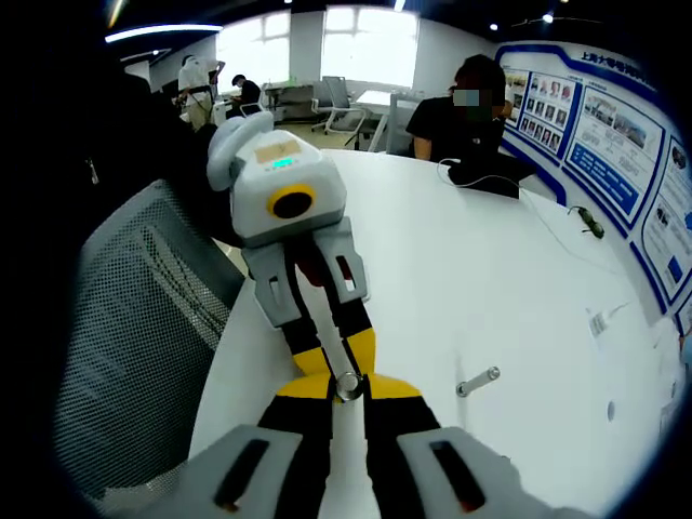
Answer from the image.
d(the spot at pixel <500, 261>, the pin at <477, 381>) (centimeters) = 23.3
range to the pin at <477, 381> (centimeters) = 15.8
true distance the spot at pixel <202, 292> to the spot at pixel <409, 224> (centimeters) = 31.4
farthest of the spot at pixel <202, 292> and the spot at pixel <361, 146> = spot at pixel <361, 146>
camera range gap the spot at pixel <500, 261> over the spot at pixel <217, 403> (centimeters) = 15.2
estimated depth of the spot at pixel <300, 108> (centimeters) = 333.6
